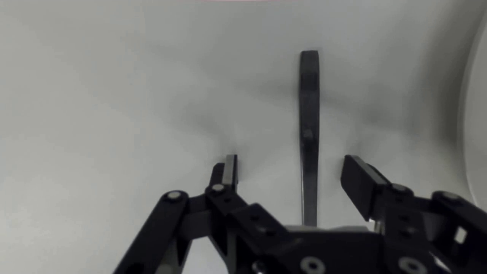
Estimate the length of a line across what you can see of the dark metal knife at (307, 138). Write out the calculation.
Real size ≈ 1.2 cm
Endpoints: (299, 138), (319, 138)
Apparent size = 319 − 299 = 20 px
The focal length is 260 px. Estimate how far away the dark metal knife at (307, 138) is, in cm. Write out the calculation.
Distance from the camera = focal length × real size ÷ apparent size = 260 × 1.2 ÷ 20 = 15.6 cm
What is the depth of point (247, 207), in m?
0.100
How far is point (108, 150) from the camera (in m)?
0.163
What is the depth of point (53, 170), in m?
0.165
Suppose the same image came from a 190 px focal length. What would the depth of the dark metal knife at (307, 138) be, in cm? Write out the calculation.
Distance from the camera = focal length × real size ÷ apparent size = 190 × 1.2 ÷ 20 = 11.4 cm
